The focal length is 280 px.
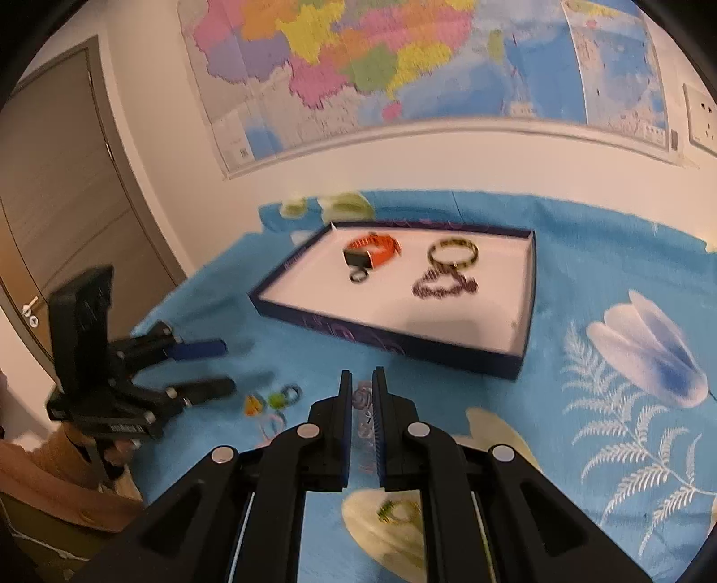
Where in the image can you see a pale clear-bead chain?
(363, 419)

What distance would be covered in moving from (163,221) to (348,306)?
4.195 feet

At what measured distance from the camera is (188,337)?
0.337 metres

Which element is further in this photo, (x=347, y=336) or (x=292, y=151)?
(x=292, y=151)

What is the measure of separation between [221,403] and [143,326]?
33.0 cm

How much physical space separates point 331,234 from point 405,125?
0.205 meters

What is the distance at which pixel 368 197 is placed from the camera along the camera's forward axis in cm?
43.9

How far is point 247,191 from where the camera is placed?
2.025ft

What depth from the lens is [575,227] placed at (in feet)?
0.879

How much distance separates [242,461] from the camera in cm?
6.5

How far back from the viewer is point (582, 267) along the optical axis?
23.4 cm

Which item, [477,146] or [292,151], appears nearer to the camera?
[477,146]

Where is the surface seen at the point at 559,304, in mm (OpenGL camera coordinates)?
(189, 5, -212)

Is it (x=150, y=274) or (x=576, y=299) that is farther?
(x=150, y=274)

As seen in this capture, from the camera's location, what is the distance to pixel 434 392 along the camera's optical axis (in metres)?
0.193

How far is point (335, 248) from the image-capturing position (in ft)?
1.308

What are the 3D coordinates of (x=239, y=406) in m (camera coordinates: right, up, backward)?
(-0.112, -0.090, -0.228)

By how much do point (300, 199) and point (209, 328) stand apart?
334 millimetres
